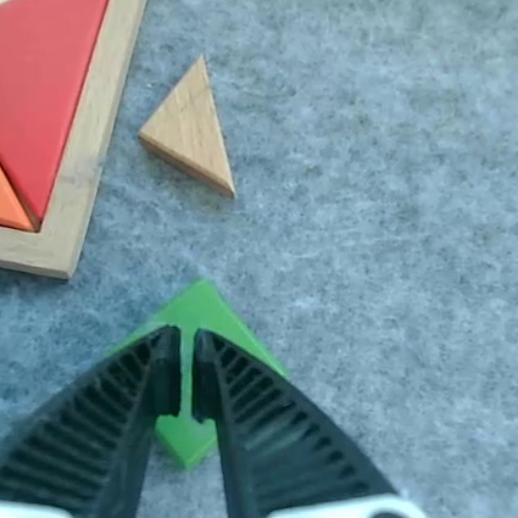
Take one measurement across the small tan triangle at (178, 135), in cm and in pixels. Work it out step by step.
Real size ≈ 2.3 cm
Endpoints: (143, 144), (220, 126)
Size in the image = √((220 - 143)² + (144 - 126)²) = 79 px
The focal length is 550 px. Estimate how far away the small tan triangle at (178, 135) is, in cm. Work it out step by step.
Distance = focal length × real size / size in the image = 550 × 2.3 / 79 = 16.0 cm
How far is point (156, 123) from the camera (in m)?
0.161
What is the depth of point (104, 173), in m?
0.163
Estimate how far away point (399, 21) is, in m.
0.187
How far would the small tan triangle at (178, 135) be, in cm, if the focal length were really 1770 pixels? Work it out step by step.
Distance = focal length × real size / size in the image = 1770 × 2.3 / 79 = 51.5 cm
